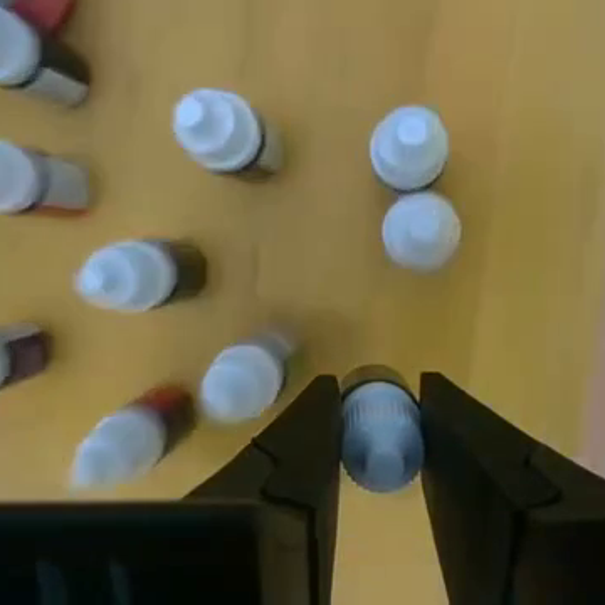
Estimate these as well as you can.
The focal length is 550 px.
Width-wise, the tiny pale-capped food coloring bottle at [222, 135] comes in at 1.8 cm.
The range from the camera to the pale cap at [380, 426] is 8.7 cm.
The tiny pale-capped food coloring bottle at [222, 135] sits 12.4 cm from the camera.
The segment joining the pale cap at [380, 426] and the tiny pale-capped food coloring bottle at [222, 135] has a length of 7.6 cm.
